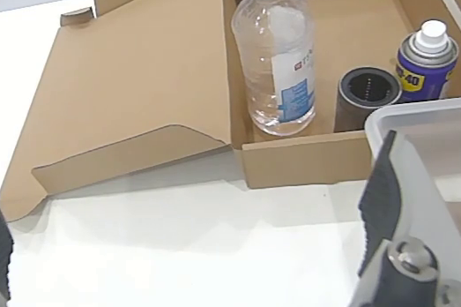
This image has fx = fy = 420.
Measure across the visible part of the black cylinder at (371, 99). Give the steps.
Physical size ≈ 4.7 cm
Edges: (337, 99), (397, 99)
Size in pixels = 397 − 337 = 60 px
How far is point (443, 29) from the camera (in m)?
0.322
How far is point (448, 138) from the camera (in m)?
0.322
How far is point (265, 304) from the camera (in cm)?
33.1
